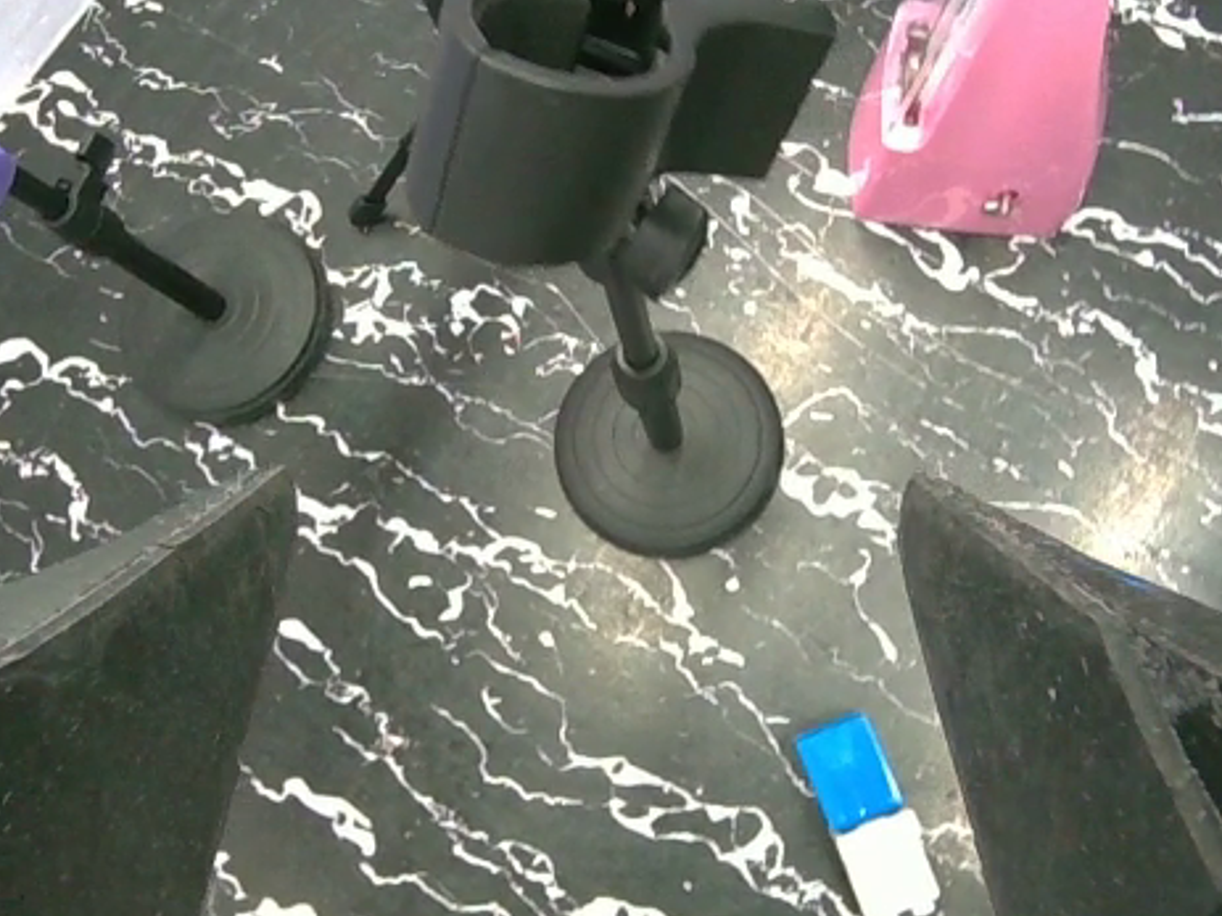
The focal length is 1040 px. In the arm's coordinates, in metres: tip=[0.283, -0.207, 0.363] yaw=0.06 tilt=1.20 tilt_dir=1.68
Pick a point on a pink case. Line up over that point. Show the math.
Pink case: pixel (977, 125)
Going straight down, the gripper lands at: (687, 651)
Error right in the picture ≈ 0.130 m
Error up in the picture ≈ 0.211 m
Picture right, in the arm's axes = (cos(yaw), sin(yaw)) = (cos(0.06), sin(0.06)) = (0.998, 0.060)
Picture up, in the arm's axes = (-sin(yaw), cos(yaw)) = (-0.060, 0.998)
Move = error right × picture right + error up × picture up = 0.130 × (0.998, 0.060) + 0.211 × (-0.060, 0.998) = (0.117, 0.218) m
New position = tip + move = (0.283, -0.207) + (0.117, 0.218) = (0.400, 0.011) m
Distance to move = √(0.117² + 0.218²) = 0.247 m
Lined up before the move (within 0.02 m)? 0.247 ≥ 0.02, so no
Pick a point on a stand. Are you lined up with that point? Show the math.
Stand: pixel (238, 331)
Going straight down, the gripper lands at: (687, 651)
Error right in the picture ≈ -0.228 m
Error up in the picture ≈ 0.158 m
Picture right, in the arm's axes = (cos(yaw), sin(yaw)) = (cos(0.06), sin(0.06)) = (0.998, 0.060)
Picture up, in the arm's axes = (-sin(yaw), cos(yaw)) = (-0.060, 0.998)
Move = error right × picture right + error up × picture up = -0.228 × (0.998, 0.060) + 0.158 × (-0.060, 0.998) = (-0.237, 0.144) m
New position = tip + move = (0.283, -0.207) + (-0.237, 0.144) = (0.046, -0.063) m
Distance to move = √((-0.237)² + 0.144²) = 0.277 m
Lined up (within 0.02 m)? 0.277 ≥ 0.02, so no
